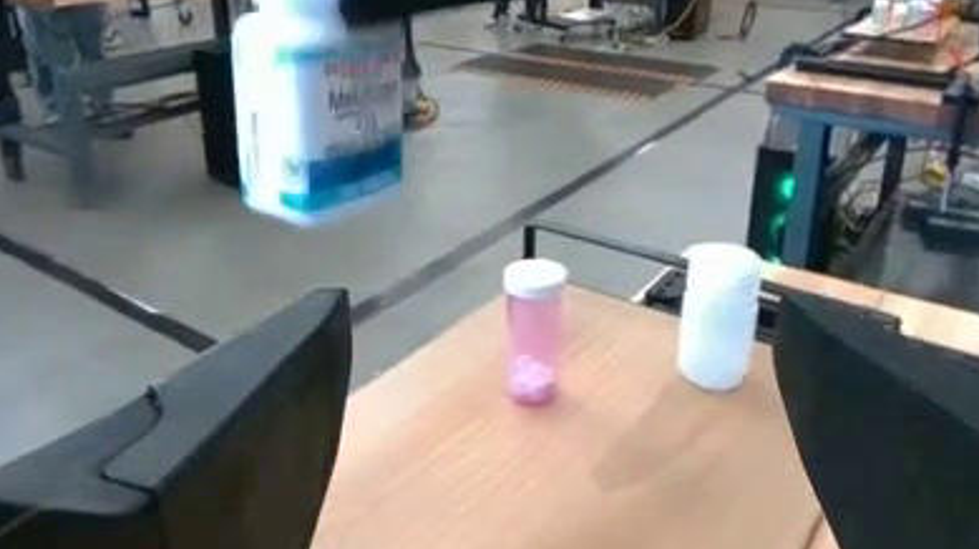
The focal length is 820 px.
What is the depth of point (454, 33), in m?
6.288
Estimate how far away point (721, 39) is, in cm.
585.6
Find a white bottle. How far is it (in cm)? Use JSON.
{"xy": [313, 66], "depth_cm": 25.1}
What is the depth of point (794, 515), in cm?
29.6
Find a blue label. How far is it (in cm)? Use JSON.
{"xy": [358, 175], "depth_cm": 27.9}
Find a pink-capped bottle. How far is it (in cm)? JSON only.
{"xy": [537, 275], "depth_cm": 35.2}
